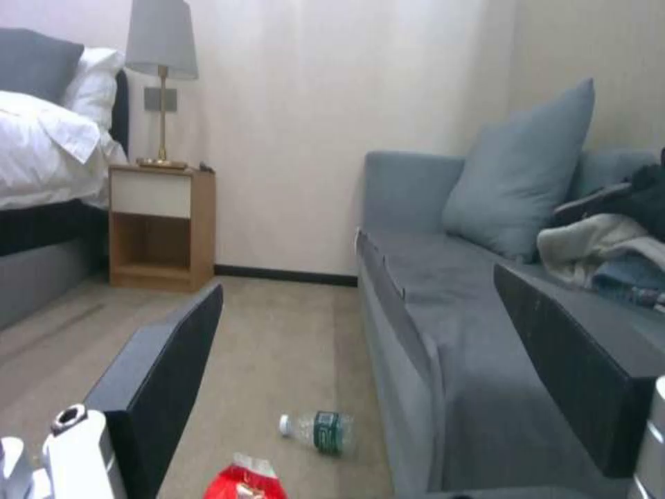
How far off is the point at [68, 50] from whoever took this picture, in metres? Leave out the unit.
1.548

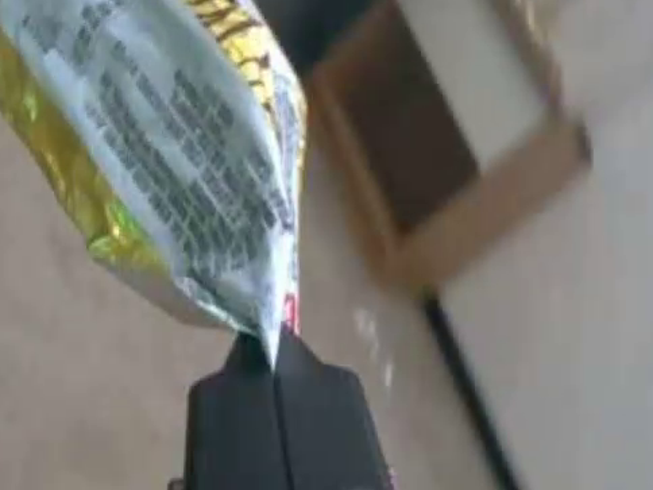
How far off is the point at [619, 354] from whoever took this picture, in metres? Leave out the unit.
1.500

